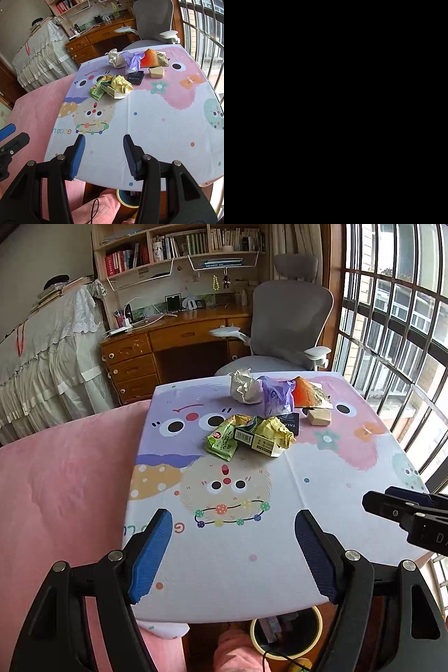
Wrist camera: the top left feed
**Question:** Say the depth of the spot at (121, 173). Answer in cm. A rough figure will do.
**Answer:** 27

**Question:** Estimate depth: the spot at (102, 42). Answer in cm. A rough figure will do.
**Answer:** 135

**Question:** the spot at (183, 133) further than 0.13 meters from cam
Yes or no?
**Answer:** yes

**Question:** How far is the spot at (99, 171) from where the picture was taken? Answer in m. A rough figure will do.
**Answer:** 0.29

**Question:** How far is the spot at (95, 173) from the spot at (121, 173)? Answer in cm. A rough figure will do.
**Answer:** 8

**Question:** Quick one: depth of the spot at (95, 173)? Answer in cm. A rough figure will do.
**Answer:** 29

